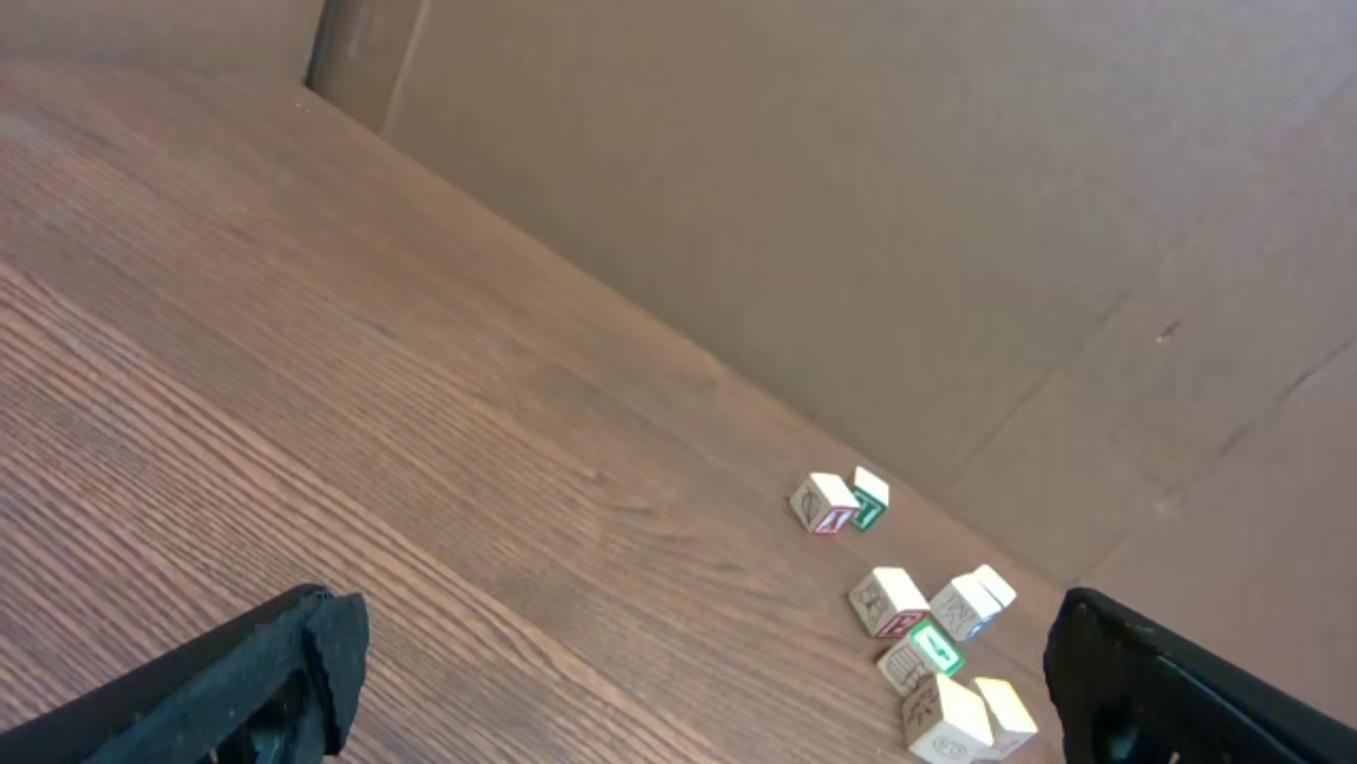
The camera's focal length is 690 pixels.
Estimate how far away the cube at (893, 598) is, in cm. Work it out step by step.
Physical size ≈ 3.8 cm
Endpoints: (863, 621), (913, 585)
Size in pixels = sqrt((913 - 863)^2 + (621 - 585)^2) = 62 px
Distance from the camera = focal length * physical size / size in pixels = 690 * 3.8 / 62 = 42.3 cm
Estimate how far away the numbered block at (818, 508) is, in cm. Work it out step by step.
Physical size ≈ 3.8 cm
Endpoints: (803, 524), (842, 485)
Size in pixels = sqrt((842 - 803)^2 + (524 - 485)^2) = 55 px
Distance from the camera = focal length * physical size / size in pixels = 690 * 3.8 / 55 = 47.7 cm
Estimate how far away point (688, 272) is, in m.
0.643
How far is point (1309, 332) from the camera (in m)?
0.505
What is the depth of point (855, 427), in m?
0.638
